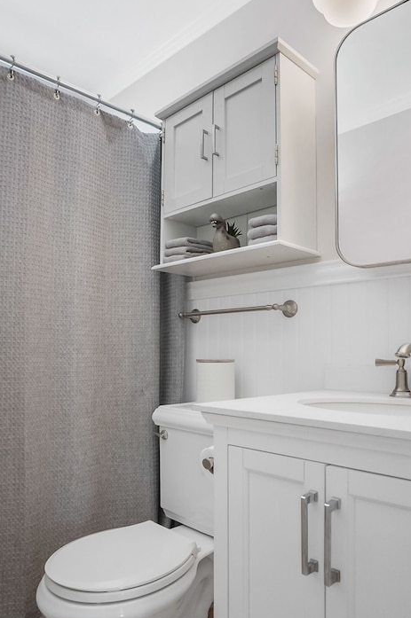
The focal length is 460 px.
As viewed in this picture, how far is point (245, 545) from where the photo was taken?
98 centimetres

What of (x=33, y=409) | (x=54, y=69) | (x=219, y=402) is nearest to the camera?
(x=219, y=402)

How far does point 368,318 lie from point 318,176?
21.3 inches

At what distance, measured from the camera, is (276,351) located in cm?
169

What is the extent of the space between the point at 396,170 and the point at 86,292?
1.14 meters

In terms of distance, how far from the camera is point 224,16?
6.64ft

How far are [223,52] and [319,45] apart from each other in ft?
1.70

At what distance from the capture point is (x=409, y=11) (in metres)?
1.37

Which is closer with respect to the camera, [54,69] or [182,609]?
[182,609]

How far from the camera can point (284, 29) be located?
1.79 m

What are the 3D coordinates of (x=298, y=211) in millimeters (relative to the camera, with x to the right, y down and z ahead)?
(304, -317, 1529)

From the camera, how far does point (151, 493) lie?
1850 millimetres

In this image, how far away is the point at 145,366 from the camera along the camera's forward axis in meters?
1.91

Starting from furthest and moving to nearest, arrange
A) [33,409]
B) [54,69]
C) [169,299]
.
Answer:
[54,69]
[169,299]
[33,409]

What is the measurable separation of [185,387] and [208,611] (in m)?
0.86

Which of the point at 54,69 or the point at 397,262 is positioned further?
the point at 54,69

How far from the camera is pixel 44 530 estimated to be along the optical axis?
1589 millimetres

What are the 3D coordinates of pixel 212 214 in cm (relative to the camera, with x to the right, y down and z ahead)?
(3, -36, 181)

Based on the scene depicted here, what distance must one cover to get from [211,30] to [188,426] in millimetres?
1693

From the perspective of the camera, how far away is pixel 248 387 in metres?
1.78

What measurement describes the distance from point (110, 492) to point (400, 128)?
1598 millimetres

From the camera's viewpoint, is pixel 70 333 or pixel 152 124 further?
pixel 152 124

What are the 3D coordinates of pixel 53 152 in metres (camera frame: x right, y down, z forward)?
(-0.56, -0.57, 1.75)
